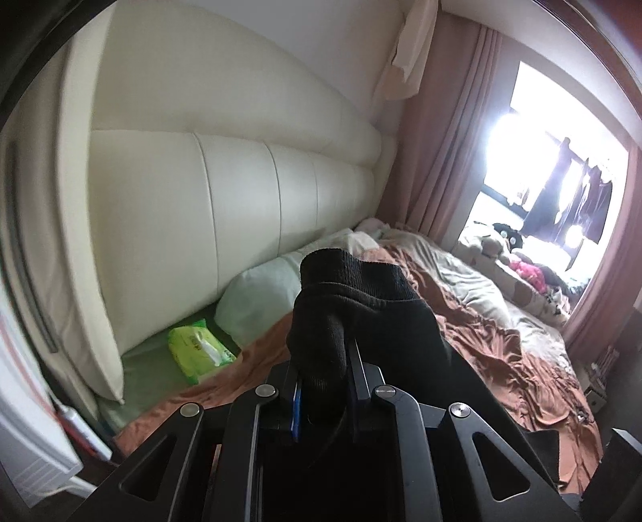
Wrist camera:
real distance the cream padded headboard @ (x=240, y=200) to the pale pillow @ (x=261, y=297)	20.5 centimetres
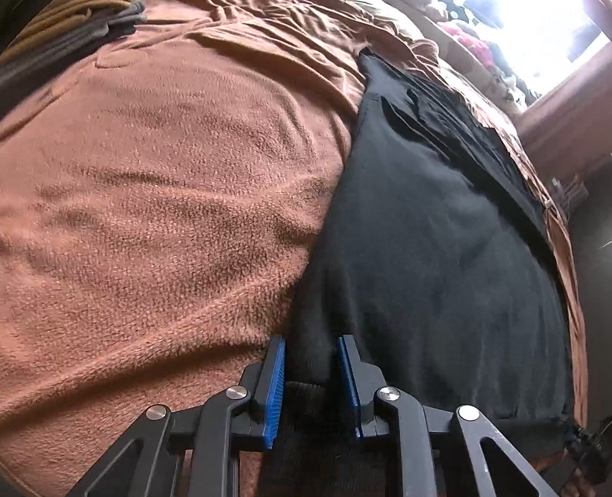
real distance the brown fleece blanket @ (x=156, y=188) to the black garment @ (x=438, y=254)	18.1 centimetres
